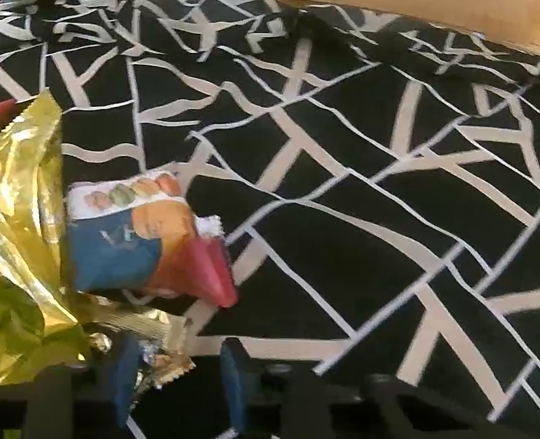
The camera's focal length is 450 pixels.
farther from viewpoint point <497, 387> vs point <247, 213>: point <247, 213>
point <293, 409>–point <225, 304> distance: 5 in
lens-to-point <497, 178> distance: 10 in
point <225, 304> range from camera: 7 in
